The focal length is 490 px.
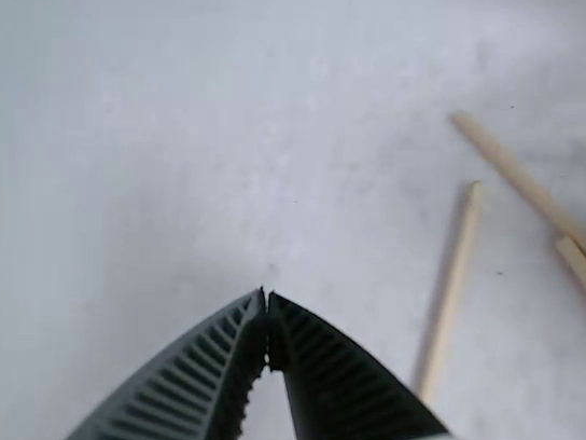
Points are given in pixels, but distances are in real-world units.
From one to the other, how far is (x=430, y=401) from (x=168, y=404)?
0.301ft

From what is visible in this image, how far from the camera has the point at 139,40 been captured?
22.2cm

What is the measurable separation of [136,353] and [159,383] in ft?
0.283

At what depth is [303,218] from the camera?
0.178 metres

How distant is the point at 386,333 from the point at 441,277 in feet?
0.084

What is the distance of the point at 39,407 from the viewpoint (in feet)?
0.575

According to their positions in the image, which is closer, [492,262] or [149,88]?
[492,262]

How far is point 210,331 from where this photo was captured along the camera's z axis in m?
0.111

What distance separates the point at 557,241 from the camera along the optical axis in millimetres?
157

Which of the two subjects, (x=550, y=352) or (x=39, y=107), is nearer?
(x=550, y=352)

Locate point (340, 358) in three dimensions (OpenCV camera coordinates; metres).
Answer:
(0.010, 0.028, 0.102)

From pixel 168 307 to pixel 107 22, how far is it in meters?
0.143

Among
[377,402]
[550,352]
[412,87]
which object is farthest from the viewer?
[412,87]

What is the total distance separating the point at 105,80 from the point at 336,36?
0.345 feet

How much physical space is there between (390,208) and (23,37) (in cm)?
20.1

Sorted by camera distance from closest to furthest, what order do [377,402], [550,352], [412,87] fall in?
[377,402] → [550,352] → [412,87]

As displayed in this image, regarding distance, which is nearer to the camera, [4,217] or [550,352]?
[550,352]

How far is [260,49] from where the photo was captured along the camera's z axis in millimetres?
207

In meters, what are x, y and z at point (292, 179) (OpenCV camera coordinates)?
(0.000, -0.015, 0.184)

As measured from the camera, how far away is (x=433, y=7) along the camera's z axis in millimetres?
196

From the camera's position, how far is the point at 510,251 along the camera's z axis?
0.523 feet

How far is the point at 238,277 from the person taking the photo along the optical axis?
0.174 metres

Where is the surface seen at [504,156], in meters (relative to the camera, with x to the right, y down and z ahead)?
(0.072, -0.022, 0.169)
